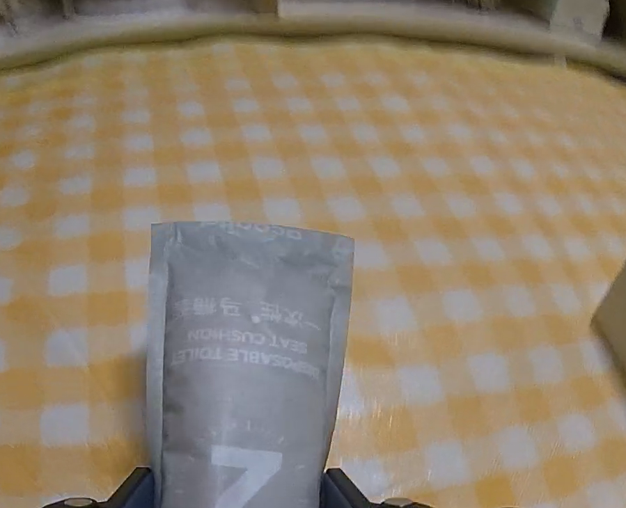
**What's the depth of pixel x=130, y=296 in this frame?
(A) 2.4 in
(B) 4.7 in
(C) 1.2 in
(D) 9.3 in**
(D) 9.3 in

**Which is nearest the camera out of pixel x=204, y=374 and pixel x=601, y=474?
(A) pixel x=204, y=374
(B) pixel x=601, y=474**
(A) pixel x=204, y=374

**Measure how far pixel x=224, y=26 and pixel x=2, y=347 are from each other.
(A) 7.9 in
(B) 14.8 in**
(B) 14.8 in

